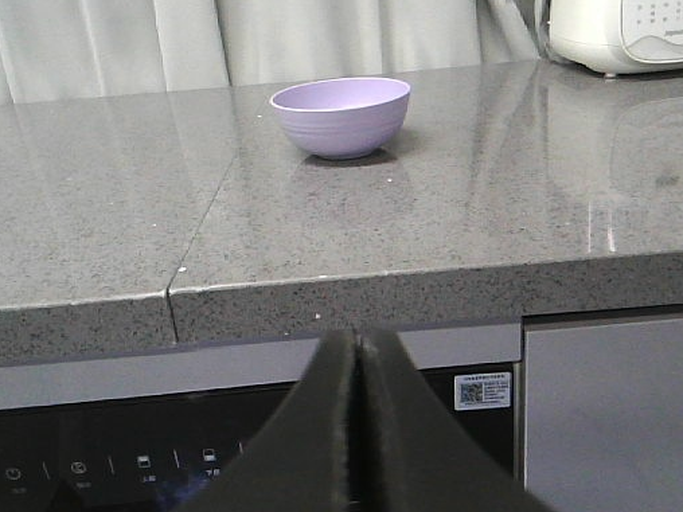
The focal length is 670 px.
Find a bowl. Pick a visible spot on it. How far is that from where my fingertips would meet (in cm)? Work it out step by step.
Where the fingertips would meet: at (361, 380), depth ≈ 12.0 cm
Bowl: at (343, 118), depth ≈ 57.8 cm
Forward = object depth - fingertip depth = 57.8 - 12.0 = 45.8 cm
Right of the fingertips ≈ -1.5 cm
Down from the fingertips ≈ -11.1 cm
Distance = sqrt(forward^2 + right^2 + down^2) = sqrt(45.8^2 + (-1.5)^2 + (-11.1)^2) = 47.1 cm
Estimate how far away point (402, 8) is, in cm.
99.4
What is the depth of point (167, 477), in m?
0.496
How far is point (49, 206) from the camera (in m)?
0.582
